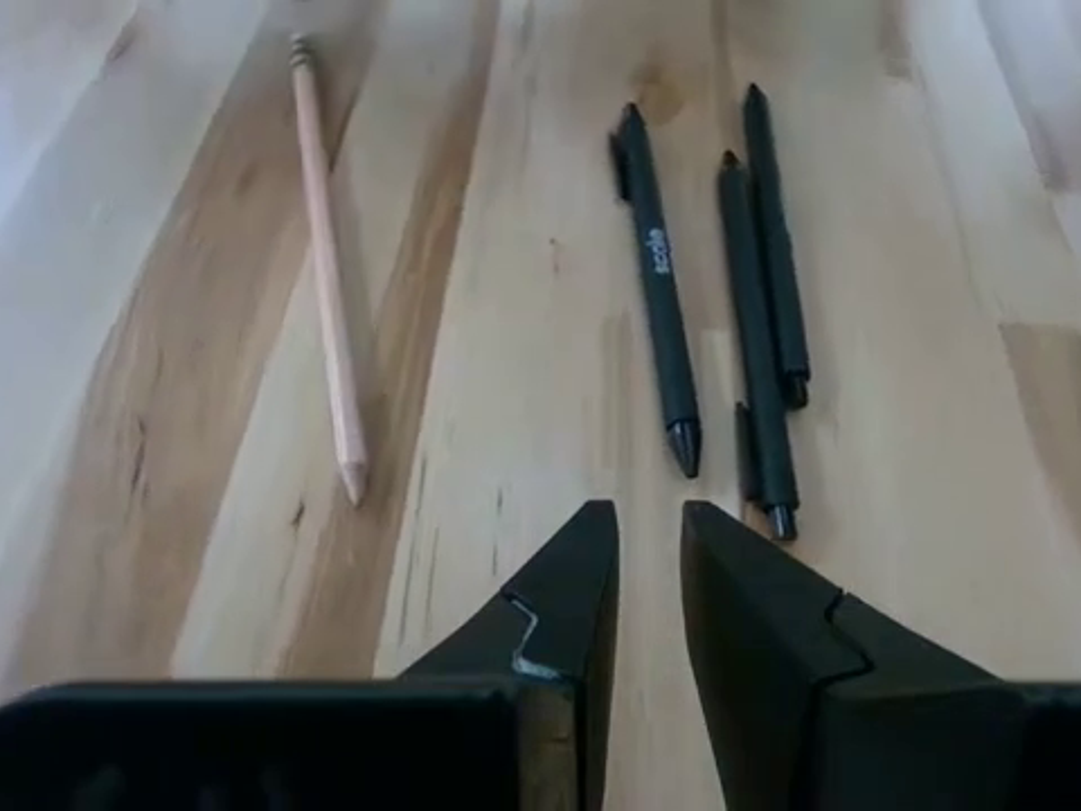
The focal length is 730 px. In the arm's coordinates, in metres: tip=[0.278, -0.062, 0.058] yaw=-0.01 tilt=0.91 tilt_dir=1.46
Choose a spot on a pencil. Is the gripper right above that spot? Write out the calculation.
Pencil: pixel (352, 460)
Where the gripper would land: (601, 654)
Error right in the image ≈ -0.064 m
Error up in the image ≈ 0.044 m
Image right, in the arm's axes = (cos(yaw), sin(yaw)) = (cos(-0.01), sin(-0.01)) = (1.000, -0.010)
Image up, in the arm's axes = (-sin(yaw), cos(yaw)) = (0.010, 1.000)
Move = error right * image right + error up * image up = -0.064 * (1.000, -0.010) + 0.044 * (0.010, 1.000) = (-0.064, 0.045) m
Target = tip + move = (0.278, -0.062) + (-0.064, 0.045) = (0.214, -0.017) m
Distance to move = sqrt((-0.064)^2 + 0.045^2) = 0.078 m
Lined up (within 0.02 m)? 0.078 >= 0.02, so no
